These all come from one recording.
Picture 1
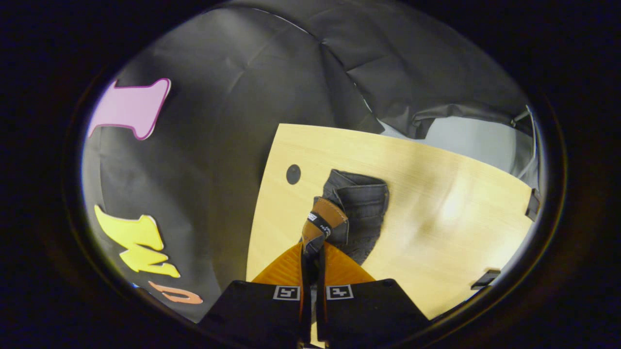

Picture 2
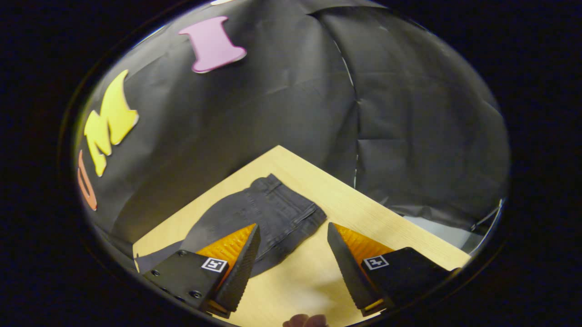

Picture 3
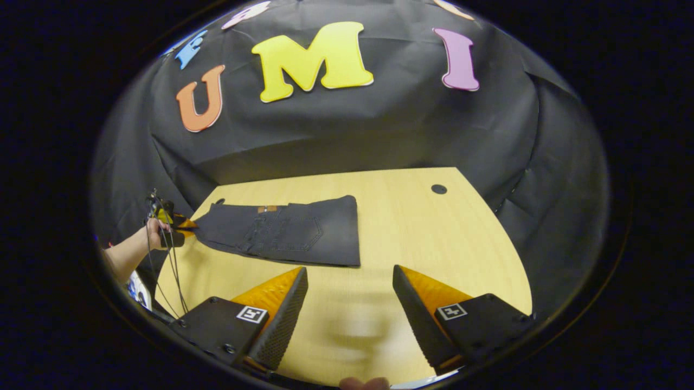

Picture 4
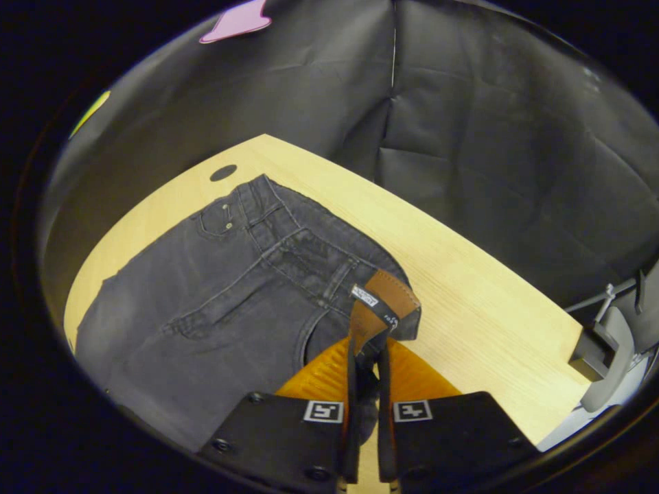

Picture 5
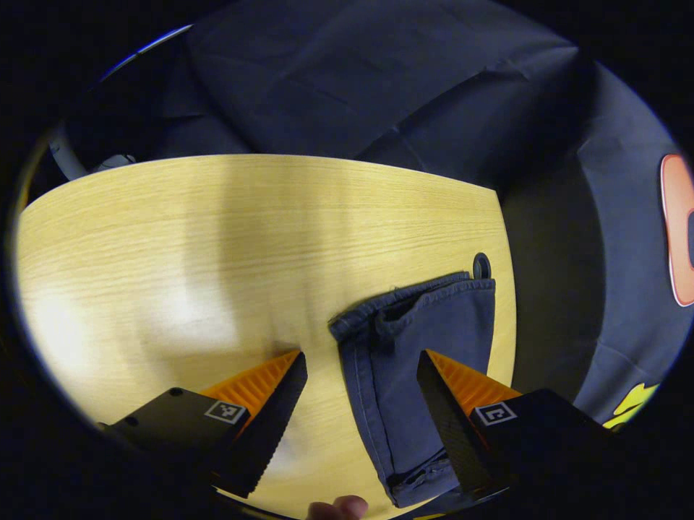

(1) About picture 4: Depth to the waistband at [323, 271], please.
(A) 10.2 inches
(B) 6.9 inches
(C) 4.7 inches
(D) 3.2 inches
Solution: (B) 6.9 inches
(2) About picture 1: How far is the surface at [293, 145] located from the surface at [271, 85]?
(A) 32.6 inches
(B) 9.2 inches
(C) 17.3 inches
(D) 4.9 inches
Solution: (B) 9.2 inches
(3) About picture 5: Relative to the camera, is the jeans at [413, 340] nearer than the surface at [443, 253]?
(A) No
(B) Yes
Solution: (B) Yes
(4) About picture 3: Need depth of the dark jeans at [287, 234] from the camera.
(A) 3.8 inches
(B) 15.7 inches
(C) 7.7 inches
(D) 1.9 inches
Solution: (B) 15.7 inches
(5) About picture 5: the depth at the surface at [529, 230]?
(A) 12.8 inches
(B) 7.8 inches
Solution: (A) 12.8 inches
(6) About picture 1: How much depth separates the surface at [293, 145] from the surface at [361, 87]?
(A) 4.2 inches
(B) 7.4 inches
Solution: (B) 7.4 inches
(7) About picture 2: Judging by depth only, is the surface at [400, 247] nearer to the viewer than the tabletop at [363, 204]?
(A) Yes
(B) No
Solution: (A) Yes
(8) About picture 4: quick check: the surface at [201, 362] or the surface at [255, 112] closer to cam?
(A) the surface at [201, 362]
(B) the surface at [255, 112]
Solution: (A) the surface at [201, 362]
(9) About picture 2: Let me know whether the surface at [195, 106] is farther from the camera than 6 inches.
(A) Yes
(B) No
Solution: (A) Yes
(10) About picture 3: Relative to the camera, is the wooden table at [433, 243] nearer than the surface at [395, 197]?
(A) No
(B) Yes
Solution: (B) Yes
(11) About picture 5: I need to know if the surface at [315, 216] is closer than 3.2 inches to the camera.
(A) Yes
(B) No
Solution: (B) No
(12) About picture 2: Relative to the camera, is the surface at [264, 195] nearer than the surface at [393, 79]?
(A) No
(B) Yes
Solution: (B) Yes
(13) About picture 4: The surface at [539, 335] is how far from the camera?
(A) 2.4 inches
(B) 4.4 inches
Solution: (B) 4.4 inches
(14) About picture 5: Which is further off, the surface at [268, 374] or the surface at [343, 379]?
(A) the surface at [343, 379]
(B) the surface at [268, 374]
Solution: (A) the surface at [343, 379]
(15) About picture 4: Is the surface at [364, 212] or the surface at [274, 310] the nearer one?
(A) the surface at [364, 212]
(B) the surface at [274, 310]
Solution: (B) the surface at [274, 310]
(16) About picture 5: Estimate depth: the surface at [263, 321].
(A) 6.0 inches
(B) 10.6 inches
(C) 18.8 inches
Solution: (A) 6.0 inches
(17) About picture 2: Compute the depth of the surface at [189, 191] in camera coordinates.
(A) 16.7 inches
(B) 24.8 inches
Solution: (A) 16.7 inches
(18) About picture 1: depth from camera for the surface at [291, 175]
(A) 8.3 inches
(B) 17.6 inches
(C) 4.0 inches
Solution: (B) 17.6 inches
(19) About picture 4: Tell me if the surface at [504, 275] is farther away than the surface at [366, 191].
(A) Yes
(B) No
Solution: (B) No
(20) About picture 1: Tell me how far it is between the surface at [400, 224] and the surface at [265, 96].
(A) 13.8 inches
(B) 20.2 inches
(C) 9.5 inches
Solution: (B) 20.2 inches
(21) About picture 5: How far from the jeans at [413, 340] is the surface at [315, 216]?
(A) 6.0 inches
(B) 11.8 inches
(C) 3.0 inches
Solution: (A) 6.0 inches
